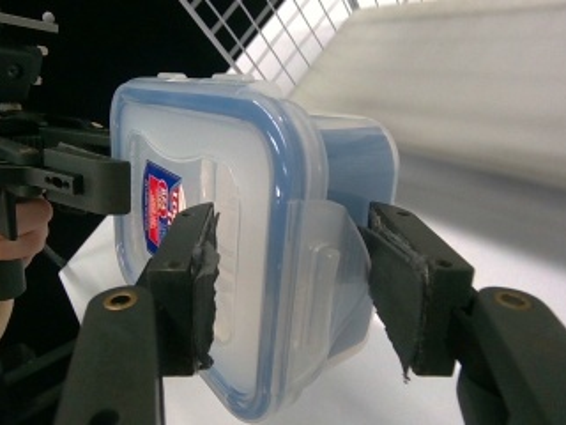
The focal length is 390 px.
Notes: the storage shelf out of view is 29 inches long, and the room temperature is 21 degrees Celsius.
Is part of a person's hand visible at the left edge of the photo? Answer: Yes, some fingers are visible.
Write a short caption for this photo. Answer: Gripper jaws around a clear plastic food container
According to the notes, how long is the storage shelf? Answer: 29 inches
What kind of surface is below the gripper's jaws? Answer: A plain white surface
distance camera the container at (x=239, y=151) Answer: 3.4 in.
